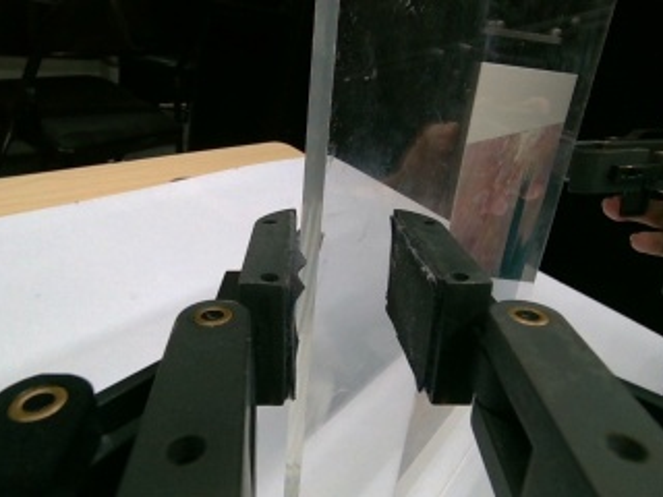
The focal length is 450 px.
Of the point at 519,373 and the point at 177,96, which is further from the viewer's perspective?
the point at 177,96

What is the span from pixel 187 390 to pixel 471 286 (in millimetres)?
47

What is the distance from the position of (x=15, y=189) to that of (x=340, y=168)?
47.4 cm

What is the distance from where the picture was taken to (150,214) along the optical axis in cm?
43.7

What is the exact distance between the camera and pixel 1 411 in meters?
0.053

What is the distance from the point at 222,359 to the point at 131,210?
0.416 meters

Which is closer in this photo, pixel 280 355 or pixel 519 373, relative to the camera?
pixel 519 373

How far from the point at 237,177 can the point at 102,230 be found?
0.197m

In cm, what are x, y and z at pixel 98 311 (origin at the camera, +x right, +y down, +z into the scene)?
(-16.9, 4.6, 31.8)

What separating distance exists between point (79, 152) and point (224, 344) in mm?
1162

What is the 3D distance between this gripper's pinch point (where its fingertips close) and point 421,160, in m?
0.038

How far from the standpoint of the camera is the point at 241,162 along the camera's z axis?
644 millimetres

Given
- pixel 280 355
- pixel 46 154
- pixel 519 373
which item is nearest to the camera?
pixel 519 373

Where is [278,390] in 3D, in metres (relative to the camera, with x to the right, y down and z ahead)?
(-0.010, 0.027, 0.085)

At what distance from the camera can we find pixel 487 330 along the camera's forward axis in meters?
0.074

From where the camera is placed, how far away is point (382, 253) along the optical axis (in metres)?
0.111

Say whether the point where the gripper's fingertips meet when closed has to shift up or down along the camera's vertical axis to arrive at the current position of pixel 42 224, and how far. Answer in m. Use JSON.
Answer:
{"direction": "up", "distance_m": 0.028}

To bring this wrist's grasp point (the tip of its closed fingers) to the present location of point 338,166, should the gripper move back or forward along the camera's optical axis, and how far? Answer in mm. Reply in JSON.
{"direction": "back", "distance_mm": 21}

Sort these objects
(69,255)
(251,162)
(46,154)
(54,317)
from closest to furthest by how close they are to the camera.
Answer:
(54,317), (69,255), (251,162), (46,154)

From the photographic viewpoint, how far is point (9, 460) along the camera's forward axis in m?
0.046

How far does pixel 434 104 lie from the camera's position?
122 millimetres

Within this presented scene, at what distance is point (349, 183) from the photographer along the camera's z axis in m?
0.096

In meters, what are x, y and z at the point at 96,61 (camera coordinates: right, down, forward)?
(-0.837, -0.667, 1.560)

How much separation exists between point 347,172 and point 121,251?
1.111 feet

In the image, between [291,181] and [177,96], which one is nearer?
[291,181]

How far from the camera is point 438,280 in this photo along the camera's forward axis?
0.076 metres

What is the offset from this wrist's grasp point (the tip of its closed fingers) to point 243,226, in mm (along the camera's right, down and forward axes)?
(-98, -30, 353)
